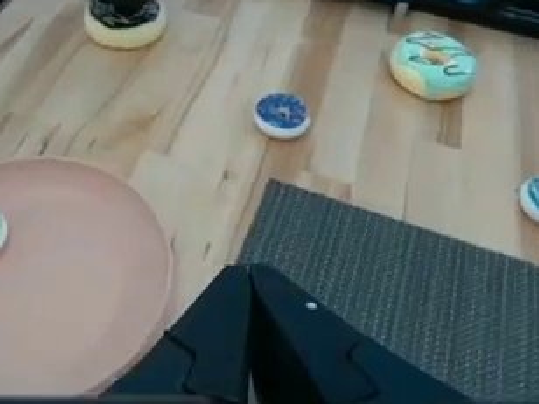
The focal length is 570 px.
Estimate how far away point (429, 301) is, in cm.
40.6
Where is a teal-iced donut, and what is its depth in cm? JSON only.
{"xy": [431, 58], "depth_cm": 54.8}
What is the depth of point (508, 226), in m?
0.456
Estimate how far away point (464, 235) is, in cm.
44.7
